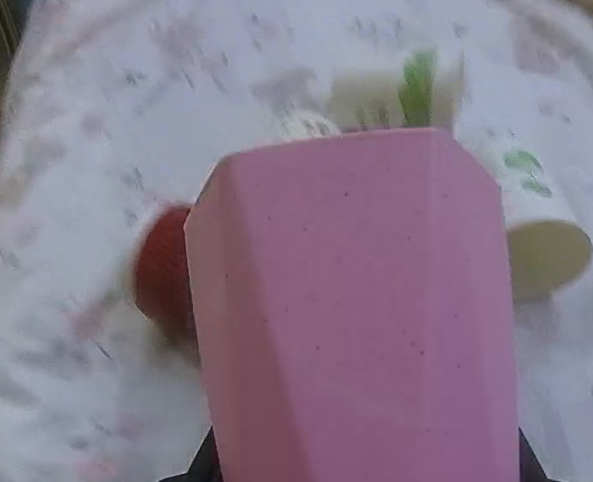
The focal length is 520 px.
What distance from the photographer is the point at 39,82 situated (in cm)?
39.0

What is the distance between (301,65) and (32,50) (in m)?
0.250

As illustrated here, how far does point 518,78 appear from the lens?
41.8 cm

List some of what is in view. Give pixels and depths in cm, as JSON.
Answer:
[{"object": "pink faceted cup", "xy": [363, 402], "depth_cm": 7.3}]

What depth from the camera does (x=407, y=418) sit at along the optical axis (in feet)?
0.237

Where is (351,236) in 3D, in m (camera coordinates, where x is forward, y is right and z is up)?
(0.078, 0.008, 0.001)

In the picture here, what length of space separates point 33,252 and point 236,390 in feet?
0.853

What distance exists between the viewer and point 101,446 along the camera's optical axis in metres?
0.239

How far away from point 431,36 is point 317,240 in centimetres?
43.0

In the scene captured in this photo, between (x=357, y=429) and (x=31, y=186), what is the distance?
1.048 feet

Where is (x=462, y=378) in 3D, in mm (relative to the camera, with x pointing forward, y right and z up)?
(76, 26, -21)

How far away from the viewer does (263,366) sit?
0.078 m

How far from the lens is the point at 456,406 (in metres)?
0.075

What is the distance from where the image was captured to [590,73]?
41.6 cm

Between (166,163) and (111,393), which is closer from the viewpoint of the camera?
(111,393)

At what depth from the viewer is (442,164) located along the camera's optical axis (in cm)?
8.2

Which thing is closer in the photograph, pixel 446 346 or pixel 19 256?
pixel 446 346

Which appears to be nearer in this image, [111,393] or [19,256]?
[111,393]
